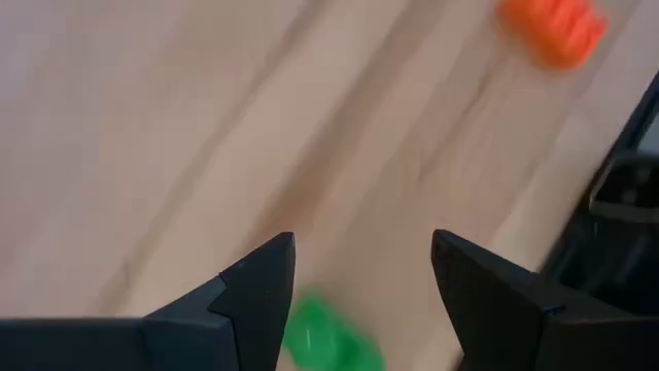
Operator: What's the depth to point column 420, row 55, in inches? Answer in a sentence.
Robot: Point column 420, row 55 sits 8.3 inches from the camera.
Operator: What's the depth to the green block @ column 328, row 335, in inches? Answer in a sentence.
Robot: The green block @ column 328, row 335 sits 7.2 inches from the camera.
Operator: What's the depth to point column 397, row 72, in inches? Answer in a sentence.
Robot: Point column 397, row 72 sits 8.3 inches from the camera.
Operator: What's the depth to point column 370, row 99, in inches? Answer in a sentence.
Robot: Point column 370, row 99 sits 8.1 inches from the camera.
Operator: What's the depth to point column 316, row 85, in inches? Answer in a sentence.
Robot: Point column 316, row 85 sits 7.9 inches from the camera.
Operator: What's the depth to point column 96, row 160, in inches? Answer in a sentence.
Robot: Point column 96, row 160 sits 7.0 inches from the camera.
